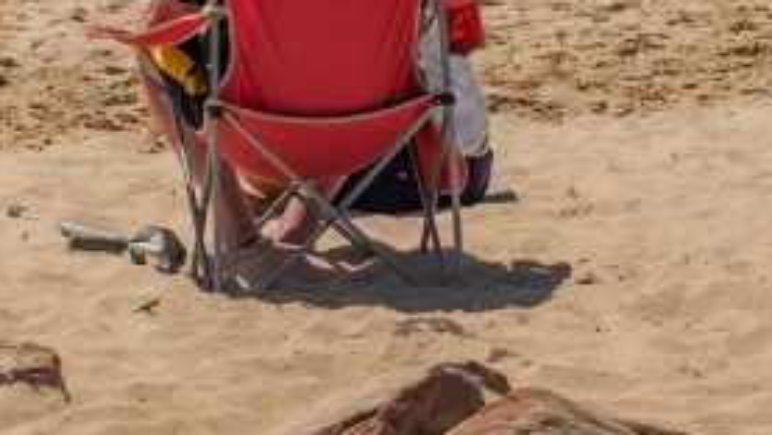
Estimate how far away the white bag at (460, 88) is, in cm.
593.0
